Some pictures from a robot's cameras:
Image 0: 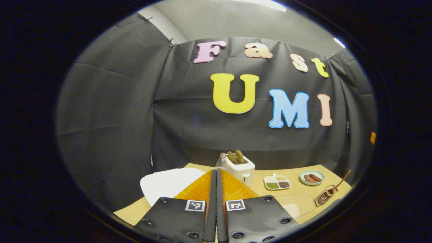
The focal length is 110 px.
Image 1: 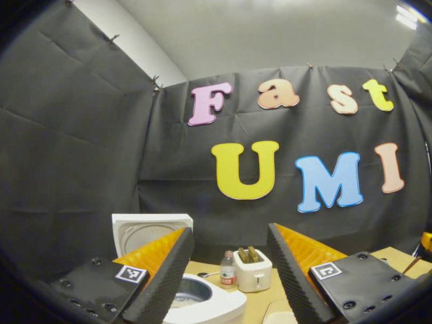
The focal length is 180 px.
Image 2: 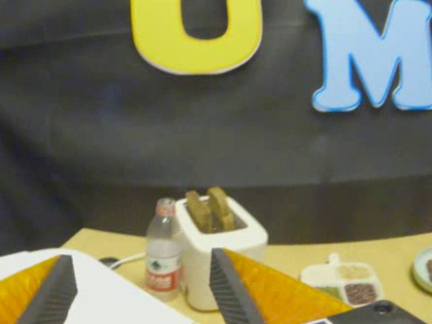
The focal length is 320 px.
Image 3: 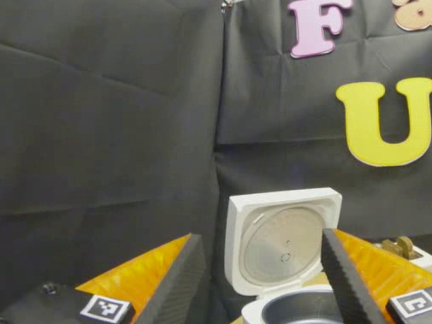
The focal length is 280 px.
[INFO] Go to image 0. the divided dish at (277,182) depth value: 491 mm
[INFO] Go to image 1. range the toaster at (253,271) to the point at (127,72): 1505 mm
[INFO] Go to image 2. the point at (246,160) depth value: 605 mm
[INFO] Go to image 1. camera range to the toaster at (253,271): 516 mm
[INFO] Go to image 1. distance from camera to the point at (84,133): 700 mm
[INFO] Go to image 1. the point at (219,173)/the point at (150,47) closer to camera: The point at (219,173)
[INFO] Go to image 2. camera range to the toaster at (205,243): 432 mm
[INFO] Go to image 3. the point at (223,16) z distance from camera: 1327 mm
